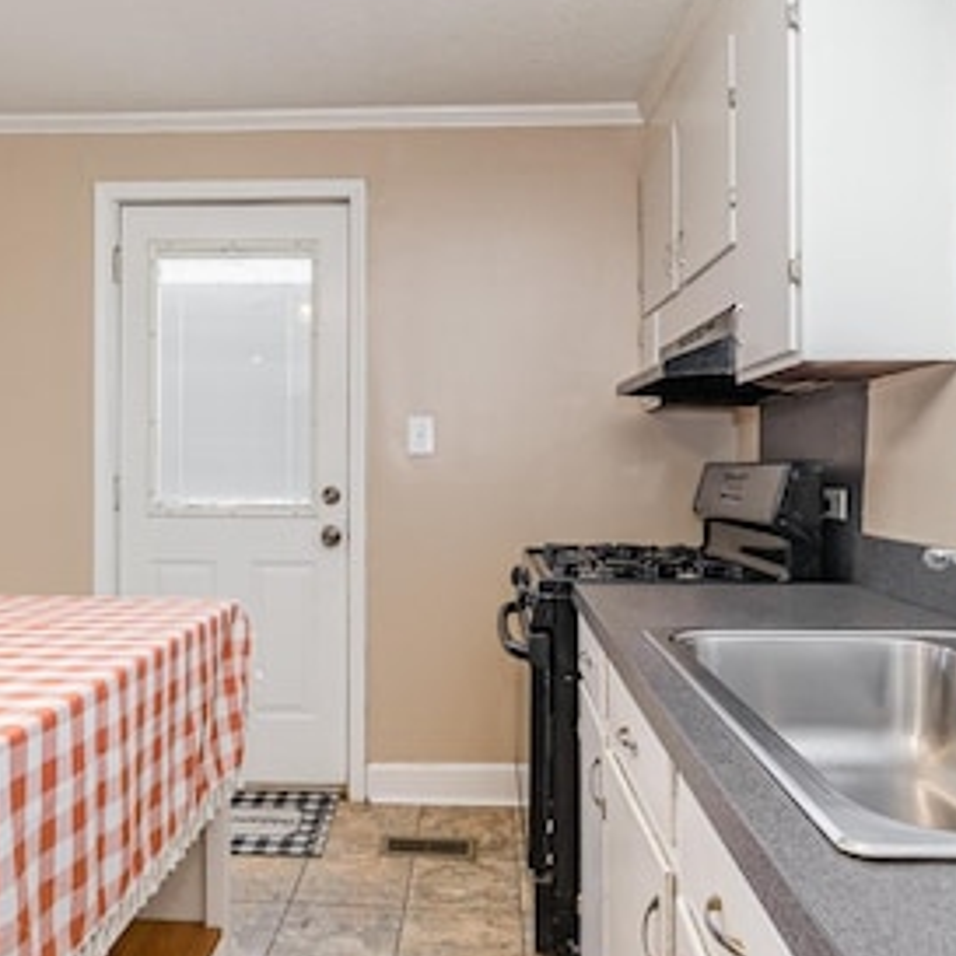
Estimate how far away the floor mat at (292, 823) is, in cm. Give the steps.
Opposite edges: (230, 815), (336, 815)
True size ~ 35.0 cm
Size in pixels = 336 - 230 = 106 px
Focal length ~ 940 px
Distance from the camera = focal length * true size / size in pixels = 940 * 35.0 / 106 = 310.4 cm
